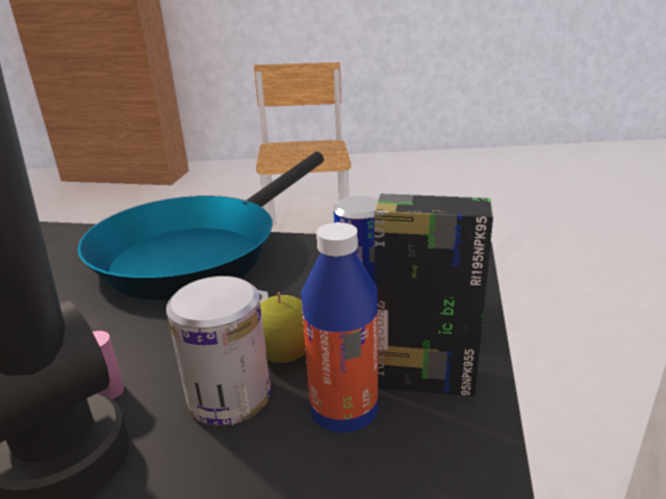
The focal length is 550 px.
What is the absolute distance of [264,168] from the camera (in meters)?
2.522

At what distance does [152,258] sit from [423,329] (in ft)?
1.405

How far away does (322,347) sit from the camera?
0.428 m

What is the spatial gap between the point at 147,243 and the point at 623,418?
5.171 feet

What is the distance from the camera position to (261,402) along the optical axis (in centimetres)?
48.7

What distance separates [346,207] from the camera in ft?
1.808

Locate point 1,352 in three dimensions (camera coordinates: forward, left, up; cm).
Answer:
(35.7, 20.6, -6.4)

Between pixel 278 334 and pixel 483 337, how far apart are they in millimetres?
216

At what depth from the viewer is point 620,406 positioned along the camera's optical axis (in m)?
1.727

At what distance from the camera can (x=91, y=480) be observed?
417mm

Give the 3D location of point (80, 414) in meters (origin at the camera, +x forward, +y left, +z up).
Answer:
(0.424, 0.187, -0.123)

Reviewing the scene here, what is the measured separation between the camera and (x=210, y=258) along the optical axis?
744mm

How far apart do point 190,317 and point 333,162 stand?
2.185 meters

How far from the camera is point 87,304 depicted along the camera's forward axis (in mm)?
664

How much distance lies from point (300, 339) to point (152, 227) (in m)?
0.388

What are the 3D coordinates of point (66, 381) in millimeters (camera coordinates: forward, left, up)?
(391, 183, -90)

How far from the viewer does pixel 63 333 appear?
1.295 feet

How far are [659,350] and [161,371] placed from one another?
1.988m
